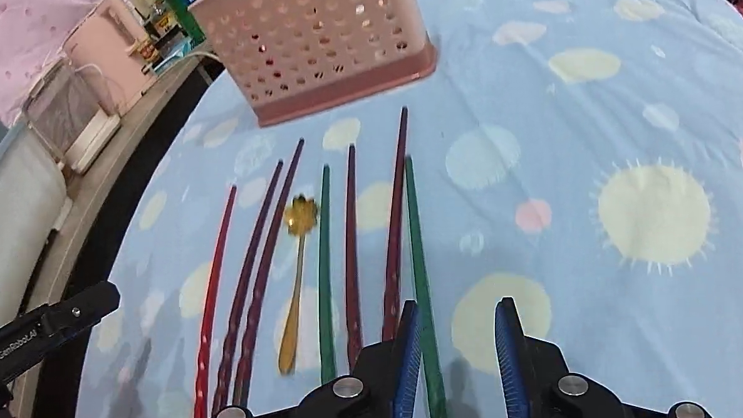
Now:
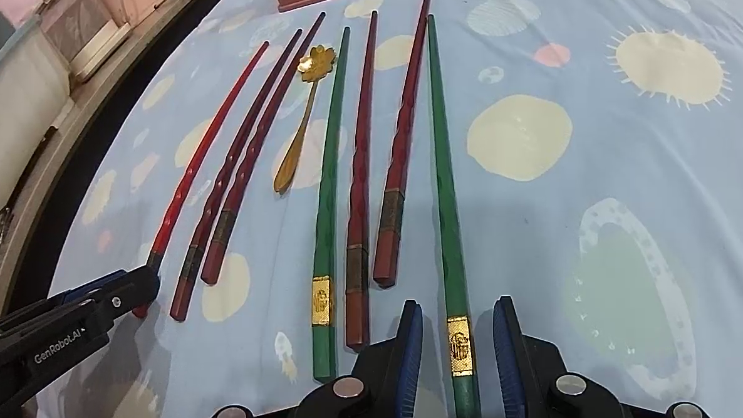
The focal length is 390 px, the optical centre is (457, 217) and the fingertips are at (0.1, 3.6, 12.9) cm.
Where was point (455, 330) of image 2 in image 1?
out of view
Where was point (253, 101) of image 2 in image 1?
[245, 256]
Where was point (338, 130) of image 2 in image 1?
[330, 306]
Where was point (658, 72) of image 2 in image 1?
[642, 229]
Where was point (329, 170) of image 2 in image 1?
[327, 355]
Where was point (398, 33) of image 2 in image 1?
[377, 179]
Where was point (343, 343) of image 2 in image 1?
out of view
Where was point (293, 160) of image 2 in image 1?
[292, 337]
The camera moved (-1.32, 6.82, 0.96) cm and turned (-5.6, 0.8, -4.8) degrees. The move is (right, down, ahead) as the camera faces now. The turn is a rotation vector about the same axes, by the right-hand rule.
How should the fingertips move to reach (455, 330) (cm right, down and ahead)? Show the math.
In image 1: out of view, so can't triangulate
Estimated depth ~ 12.2 cm
Right of the camera ~ -0.1 cm
Down from the camera ~ 3.7 cm
Offset = (right, down, depth) - fingertips = (-0.1, 3.7, 12.2) - (0.1, 3.6, 12.9) = (-0.2, 0.1, -0.7) cm
Between the fingers? yes
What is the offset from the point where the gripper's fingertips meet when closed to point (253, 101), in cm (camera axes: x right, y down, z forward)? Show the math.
In image 1: (245, 256)
Lens distortion: too large to triangulate
Estimated depth ~ 23.4 cm
Right of the camera ~ -14.1 cm
Down from the camera ~ -8.0 cm
Offset = (right, down, depth) - fingertips = (-14.1, -8.0, 23.4) - (0.1, 3.6, 12.9) = (-14.2, -11.6, 10.5) cm
Between the fingers? no
